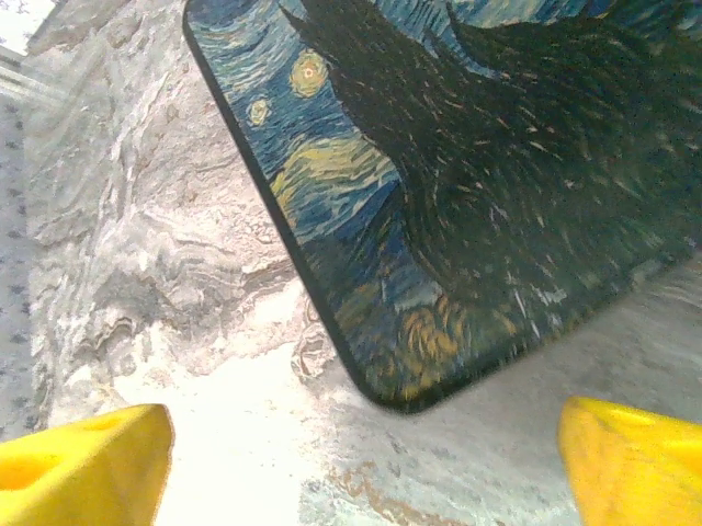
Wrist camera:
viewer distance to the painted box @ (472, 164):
99mm
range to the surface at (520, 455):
164mm
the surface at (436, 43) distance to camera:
108mm
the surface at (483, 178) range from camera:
98mm
